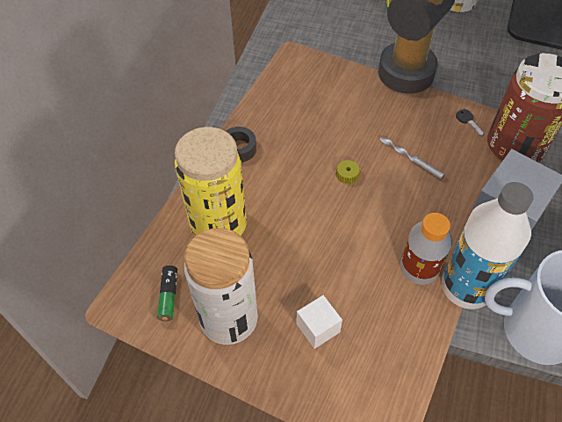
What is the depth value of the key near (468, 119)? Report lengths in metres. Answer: 0.87 metres.
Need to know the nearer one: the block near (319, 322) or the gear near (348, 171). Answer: The block.
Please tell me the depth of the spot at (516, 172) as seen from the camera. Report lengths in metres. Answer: 0.71 metres.
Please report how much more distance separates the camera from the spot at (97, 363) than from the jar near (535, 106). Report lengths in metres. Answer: 0.82 metres.
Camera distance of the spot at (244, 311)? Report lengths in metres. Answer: 0.63 metres.
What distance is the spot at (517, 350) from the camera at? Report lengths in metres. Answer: 0.67 metres.
